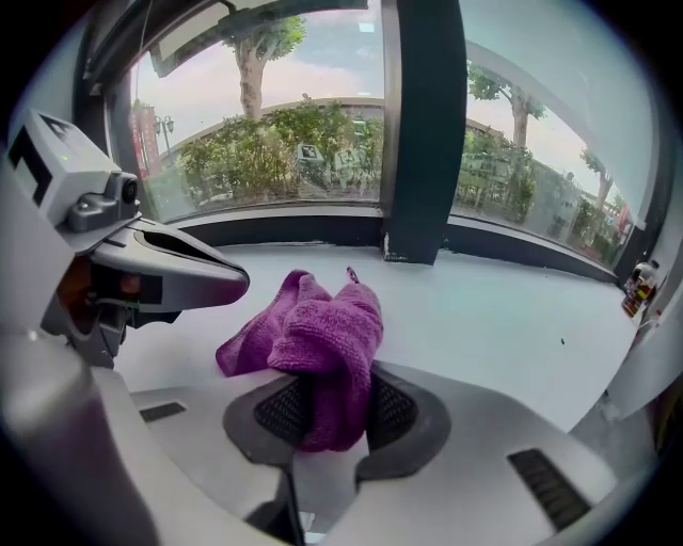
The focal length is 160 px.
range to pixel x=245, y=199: 318 millimeters
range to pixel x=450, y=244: 250 millimeters
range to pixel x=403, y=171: 154 millimeters
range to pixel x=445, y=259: 238 millimeters
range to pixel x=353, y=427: 75 millimeters
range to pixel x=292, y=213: 259 millimeters
